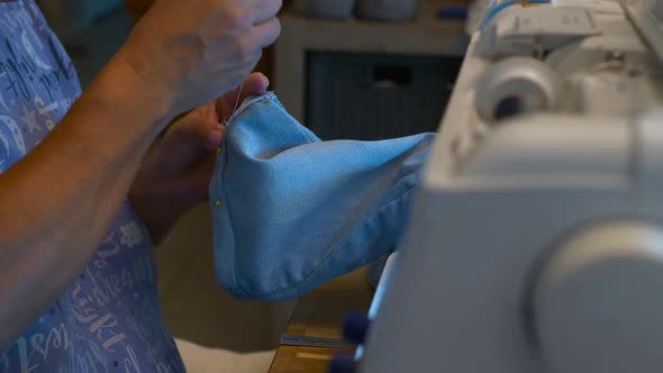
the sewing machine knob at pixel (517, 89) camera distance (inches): 32.7
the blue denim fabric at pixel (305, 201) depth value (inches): 44.7
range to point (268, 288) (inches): 45.7
